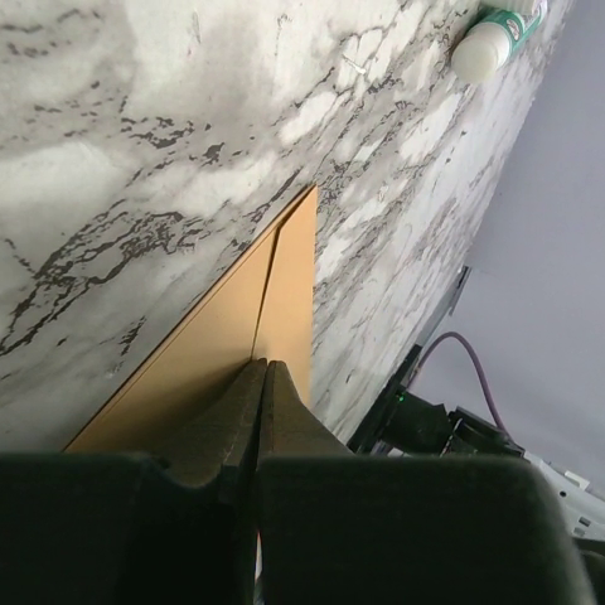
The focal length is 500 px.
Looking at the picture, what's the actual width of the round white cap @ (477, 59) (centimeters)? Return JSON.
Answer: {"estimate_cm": 1.7}
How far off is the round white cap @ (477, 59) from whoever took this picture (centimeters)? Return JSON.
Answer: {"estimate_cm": 18.6}
